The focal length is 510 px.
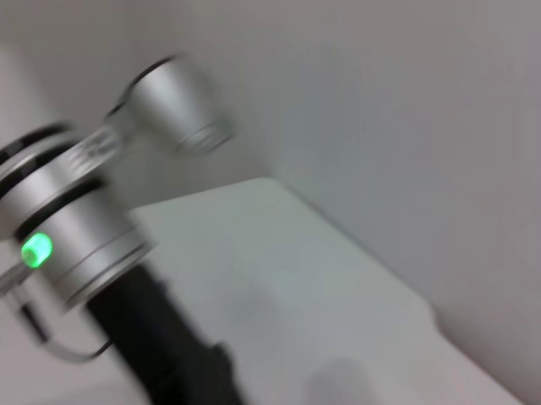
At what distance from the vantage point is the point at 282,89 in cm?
70.5

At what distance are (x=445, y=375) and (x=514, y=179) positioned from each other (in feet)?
0.618

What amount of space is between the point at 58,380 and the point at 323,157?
39.3 cm

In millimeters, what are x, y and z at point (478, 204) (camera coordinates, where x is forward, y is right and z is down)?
(448, 176, 1)

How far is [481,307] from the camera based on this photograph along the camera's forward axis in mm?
480

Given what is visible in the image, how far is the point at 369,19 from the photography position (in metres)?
0.520

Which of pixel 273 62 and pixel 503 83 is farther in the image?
pixel 273 62

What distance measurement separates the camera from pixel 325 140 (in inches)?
25.58

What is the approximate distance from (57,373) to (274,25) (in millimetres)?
485

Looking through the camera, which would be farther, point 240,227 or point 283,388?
point 240,227

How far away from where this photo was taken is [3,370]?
1.628 ft

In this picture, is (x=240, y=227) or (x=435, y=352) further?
(x=240, y=227)

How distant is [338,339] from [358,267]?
121 millimetres

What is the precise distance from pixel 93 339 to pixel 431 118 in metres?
0.402

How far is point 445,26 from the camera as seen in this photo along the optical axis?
17.09 inches

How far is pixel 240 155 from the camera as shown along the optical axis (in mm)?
886

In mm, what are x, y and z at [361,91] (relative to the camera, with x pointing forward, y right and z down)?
(560, 93, -123)

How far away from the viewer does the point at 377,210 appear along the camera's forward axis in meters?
0.593

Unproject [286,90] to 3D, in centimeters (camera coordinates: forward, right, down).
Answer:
(69.7, 1.3, -15.4)

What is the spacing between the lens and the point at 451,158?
46.3 centimetres

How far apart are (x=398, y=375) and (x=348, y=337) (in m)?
0.063
